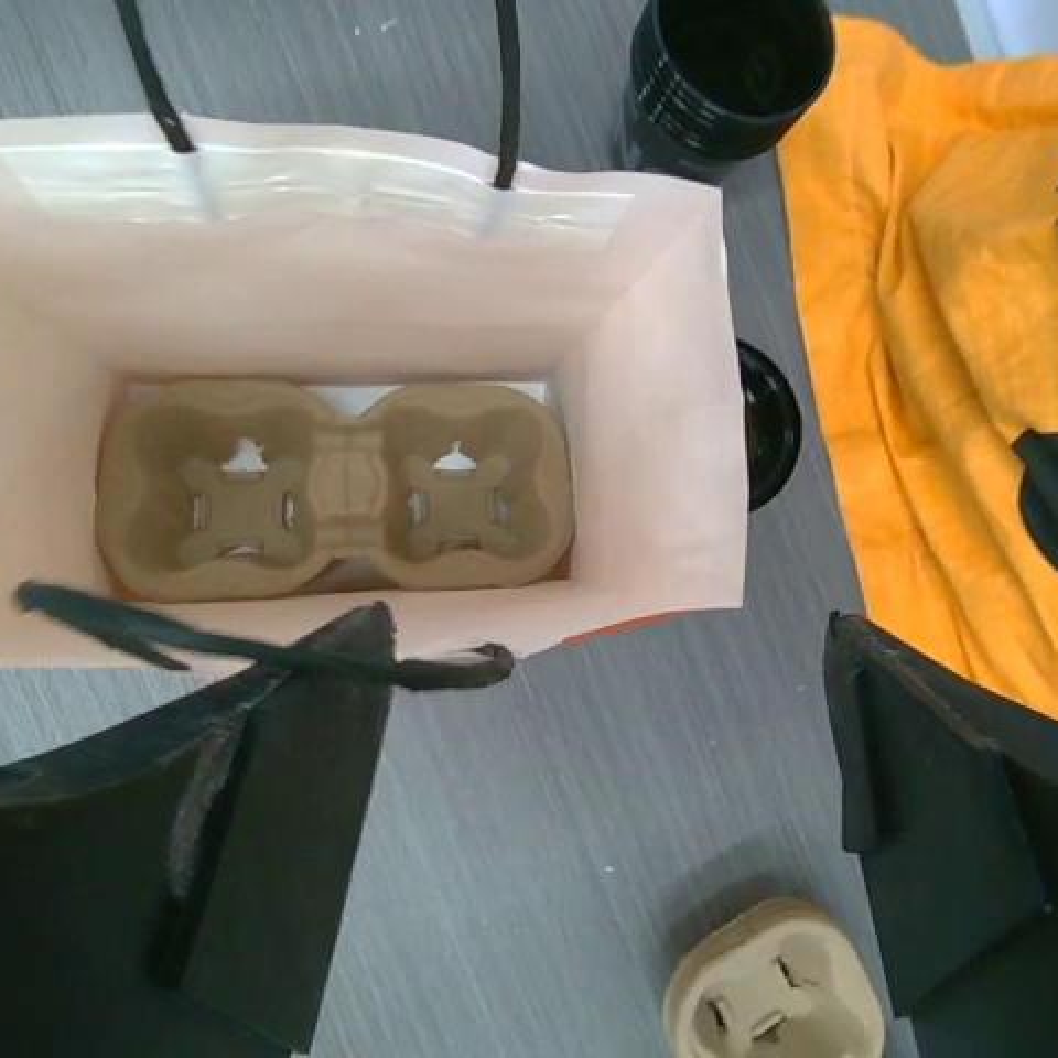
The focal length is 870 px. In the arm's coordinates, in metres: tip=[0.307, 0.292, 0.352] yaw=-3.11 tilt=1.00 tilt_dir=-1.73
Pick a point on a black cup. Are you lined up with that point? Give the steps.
Black cup: at (728, 71)
Going straight down, the gripper lands at: (441, 616)
Offset right in the picture ≈ 0.135 m
Offset up in the picture ≈ 0.289 m
Picture right, in the arm's axes = (cos(yaw), sin(yaw)) = (cos(-3.11), sin(-3.11)) = (-1.000, -0.032)
Picture up, in the arm's axes = (-sin(yaw), cos(yaw)) = (0.032, -1.000)
Move = offset right × picture right + offset up × picture up = 0.135 × (-1.000, -0.032) + 0.289 × (0.032, -1.000) = (-0.126, -0.293) m
Goal = tip + move = (0.307, 0.292) + (-0.126, -0.293) = (0.181, -0.001) m
Distance to move = √((-0.126)² + (-0.293)²) = 0.319 m
Lined up (within 0.02 m)? 0.319 ≥ 0.02, so no
